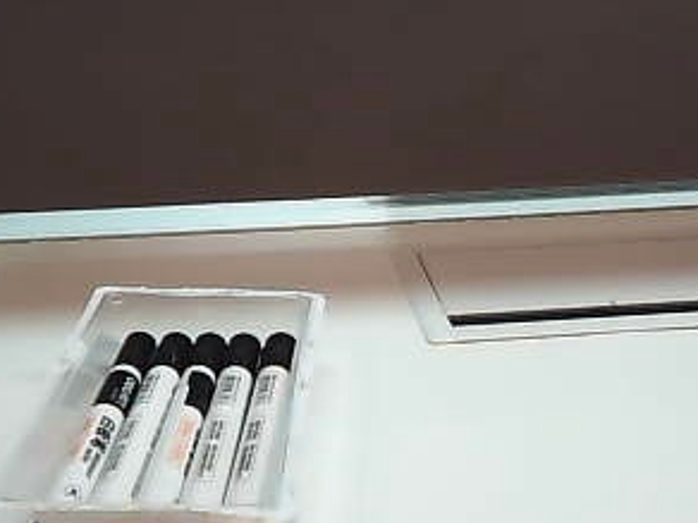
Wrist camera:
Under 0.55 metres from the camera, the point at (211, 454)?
yes
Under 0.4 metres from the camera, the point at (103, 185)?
no
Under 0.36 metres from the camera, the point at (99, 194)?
no
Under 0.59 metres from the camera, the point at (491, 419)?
yes
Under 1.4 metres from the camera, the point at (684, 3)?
yes
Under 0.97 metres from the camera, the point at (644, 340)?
yes
